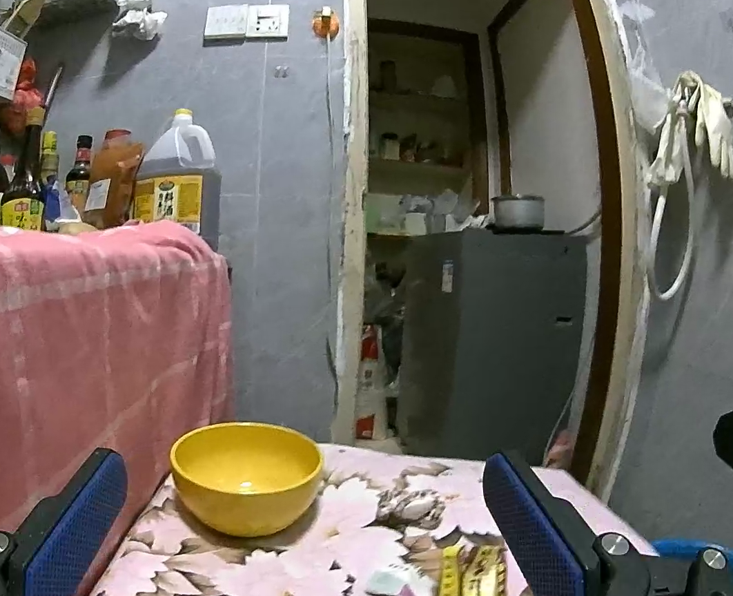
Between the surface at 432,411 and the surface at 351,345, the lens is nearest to the surface at 351,345.
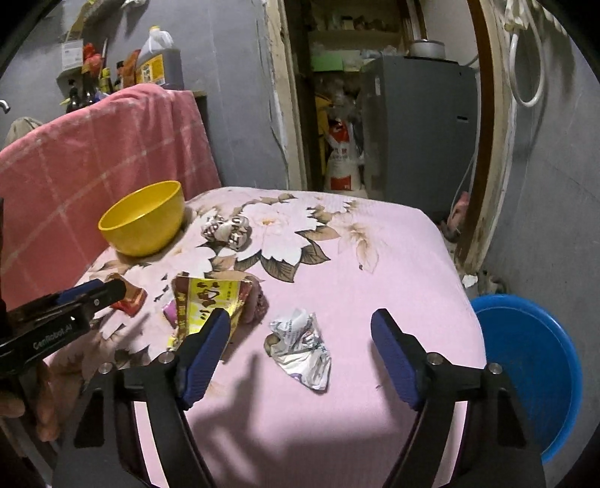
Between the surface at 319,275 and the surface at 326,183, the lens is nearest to the surface at 319,275.
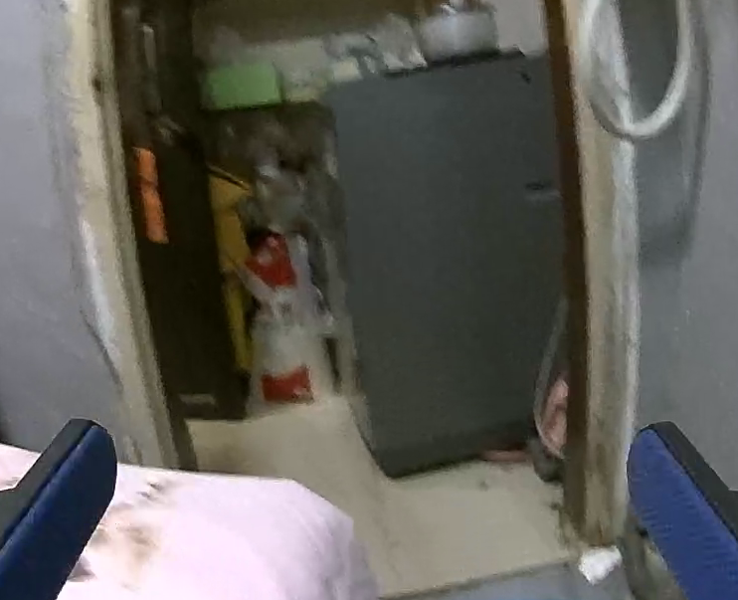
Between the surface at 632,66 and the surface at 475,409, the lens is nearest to the surface at 632,66.
